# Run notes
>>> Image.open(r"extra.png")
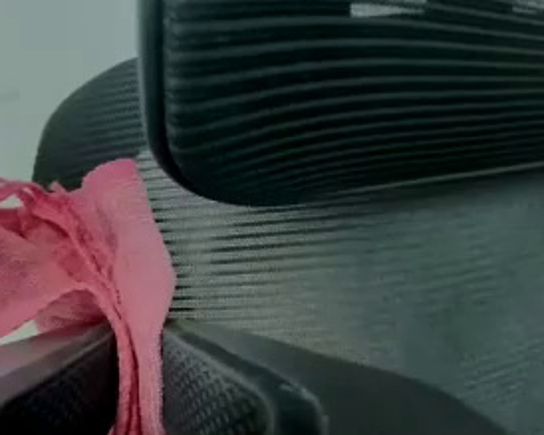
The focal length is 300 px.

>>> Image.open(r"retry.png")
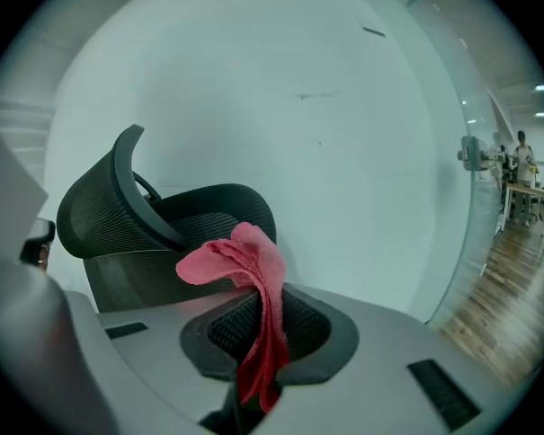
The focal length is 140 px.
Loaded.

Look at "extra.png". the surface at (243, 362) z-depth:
3.1 inches
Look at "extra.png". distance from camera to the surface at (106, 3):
6.8 inches
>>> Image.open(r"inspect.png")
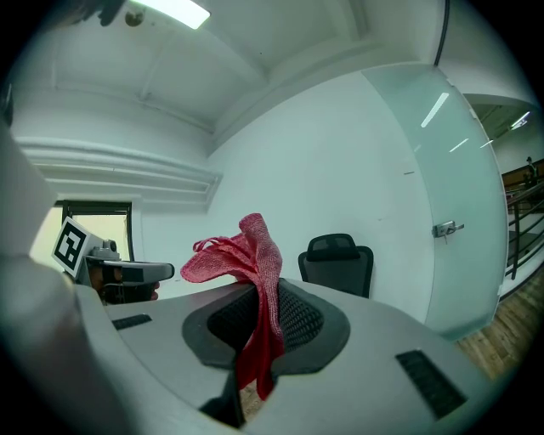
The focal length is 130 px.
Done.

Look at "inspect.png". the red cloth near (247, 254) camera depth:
4.1 inches
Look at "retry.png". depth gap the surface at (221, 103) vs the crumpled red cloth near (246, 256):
4.1 inches
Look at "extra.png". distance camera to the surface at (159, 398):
3.9 inches
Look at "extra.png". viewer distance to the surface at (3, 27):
6.5 inches
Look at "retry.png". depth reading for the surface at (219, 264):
4.2 inches
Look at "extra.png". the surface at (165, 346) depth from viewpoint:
3.8 inches
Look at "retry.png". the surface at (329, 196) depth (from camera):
9.4 inches
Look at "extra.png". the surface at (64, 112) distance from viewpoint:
4.5 inches
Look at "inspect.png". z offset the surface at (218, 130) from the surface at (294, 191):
34.4 inches
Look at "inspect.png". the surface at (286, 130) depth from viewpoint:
45.2 inches
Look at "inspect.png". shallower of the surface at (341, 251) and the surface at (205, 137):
The surface at (341, 251)
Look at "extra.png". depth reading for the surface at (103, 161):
4.9 inches
